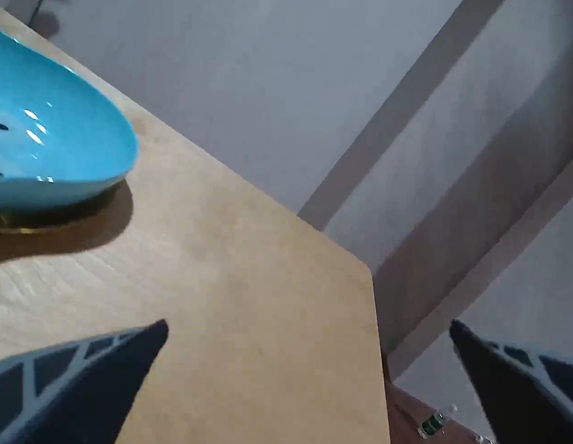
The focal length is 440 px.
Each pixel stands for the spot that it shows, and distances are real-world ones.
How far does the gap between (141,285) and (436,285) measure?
183.4cm

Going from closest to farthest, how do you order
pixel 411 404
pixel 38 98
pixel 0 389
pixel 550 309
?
1. pixel 0 389
2. pixel 38 98
3. pixel 550 309
4. pixel 411 404

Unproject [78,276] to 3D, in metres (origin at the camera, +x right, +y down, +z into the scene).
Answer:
(-0.132, 0.035, 0.278)

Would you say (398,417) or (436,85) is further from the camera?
(398,417)

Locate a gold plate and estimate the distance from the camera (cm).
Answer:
(10, 224), 25.4 cm

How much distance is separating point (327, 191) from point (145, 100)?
2.698 ft

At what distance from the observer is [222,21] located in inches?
63.24

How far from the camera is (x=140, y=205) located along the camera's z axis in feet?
1.254

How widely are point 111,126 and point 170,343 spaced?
0.652 feet

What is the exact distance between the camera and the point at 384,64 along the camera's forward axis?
1431 millimetres

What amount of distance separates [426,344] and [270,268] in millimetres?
1642

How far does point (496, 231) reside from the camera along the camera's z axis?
1828 millimetres

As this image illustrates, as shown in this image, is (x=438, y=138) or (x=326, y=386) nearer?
(x=326, y=386)

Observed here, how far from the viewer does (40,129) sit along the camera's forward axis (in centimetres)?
36.5

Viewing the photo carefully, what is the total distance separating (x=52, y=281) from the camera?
260 mm

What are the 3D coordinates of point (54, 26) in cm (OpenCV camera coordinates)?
(-92.6, -77.0, 166.1)

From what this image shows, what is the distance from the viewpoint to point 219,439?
9.61 inches

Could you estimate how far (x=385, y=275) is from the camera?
1953mm
